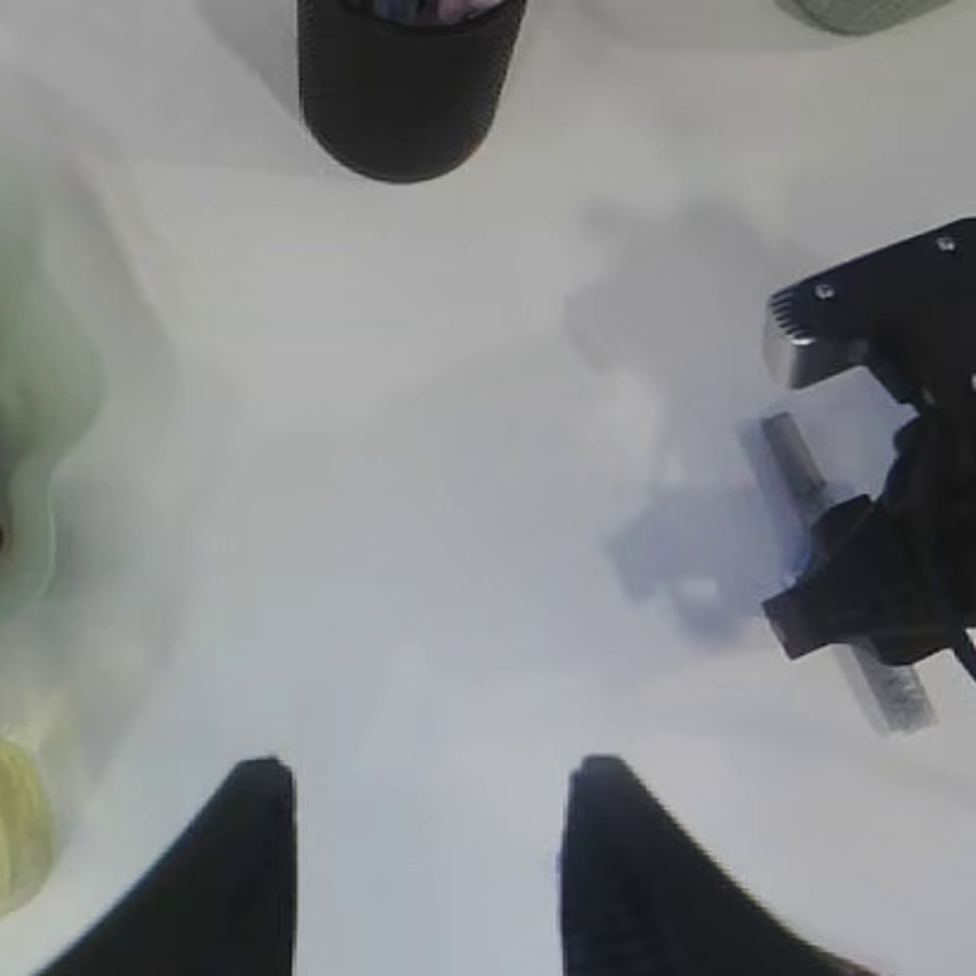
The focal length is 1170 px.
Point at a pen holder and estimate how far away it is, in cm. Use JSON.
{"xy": [409, 84], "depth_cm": 39.9}
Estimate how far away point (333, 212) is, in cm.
46.5
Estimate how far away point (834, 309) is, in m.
0.322
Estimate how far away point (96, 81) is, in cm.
46.6
